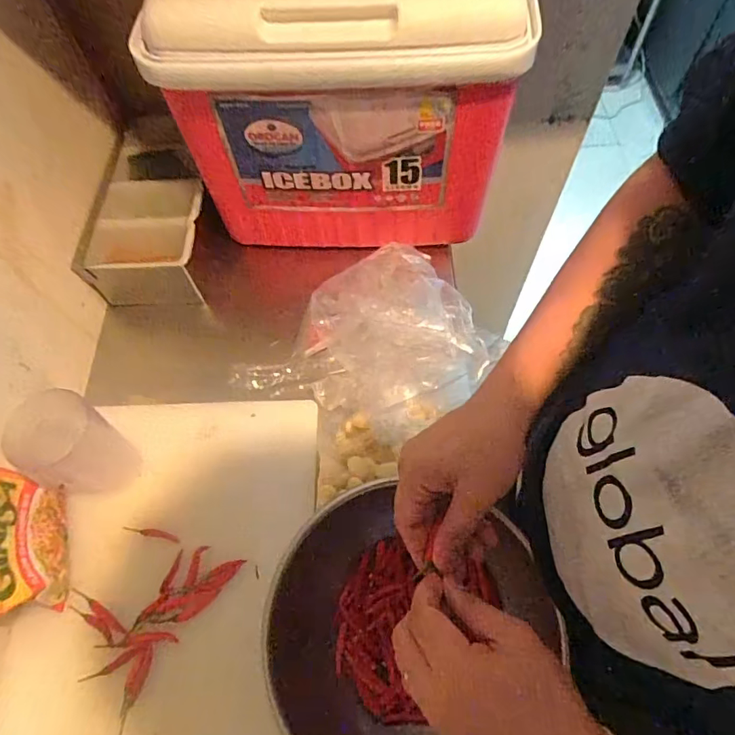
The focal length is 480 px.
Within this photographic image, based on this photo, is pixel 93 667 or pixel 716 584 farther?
pixel 93 667

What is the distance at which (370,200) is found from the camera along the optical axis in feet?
2.039

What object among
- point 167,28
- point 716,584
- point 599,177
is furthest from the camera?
point 599,177

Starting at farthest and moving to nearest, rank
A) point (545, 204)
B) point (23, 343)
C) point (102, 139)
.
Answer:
1. point (545, 204)
2. point (102, 139)
3. point (23, 343)

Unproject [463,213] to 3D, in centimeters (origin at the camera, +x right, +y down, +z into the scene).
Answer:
(13.0, -20.8, 65.1)

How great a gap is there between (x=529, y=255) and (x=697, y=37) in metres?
1.128

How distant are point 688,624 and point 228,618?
1.390 feet

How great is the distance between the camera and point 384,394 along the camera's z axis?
0.520 meters

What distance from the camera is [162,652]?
47.2 centimetres

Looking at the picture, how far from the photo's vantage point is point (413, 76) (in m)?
0.472

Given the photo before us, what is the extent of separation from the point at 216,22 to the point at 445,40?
0.708ft

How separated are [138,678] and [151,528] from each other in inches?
5.52

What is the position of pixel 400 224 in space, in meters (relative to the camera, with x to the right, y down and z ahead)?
(0.046, -0.198, 0.667)

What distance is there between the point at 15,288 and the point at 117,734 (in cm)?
46.4

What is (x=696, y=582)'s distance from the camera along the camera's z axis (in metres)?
0.230

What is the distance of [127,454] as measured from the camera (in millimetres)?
560

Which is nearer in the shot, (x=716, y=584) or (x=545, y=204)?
(x=716, y=584)

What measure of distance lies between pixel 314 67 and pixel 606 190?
6.571 feet

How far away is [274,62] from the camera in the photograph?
46.7 centimetres

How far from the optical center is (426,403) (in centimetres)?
53.3

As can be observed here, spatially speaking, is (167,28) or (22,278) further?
(22,278)

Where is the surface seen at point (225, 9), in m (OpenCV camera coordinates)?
(-0.134, -0.338, 0.455)

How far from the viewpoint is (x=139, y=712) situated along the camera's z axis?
0.447 metres
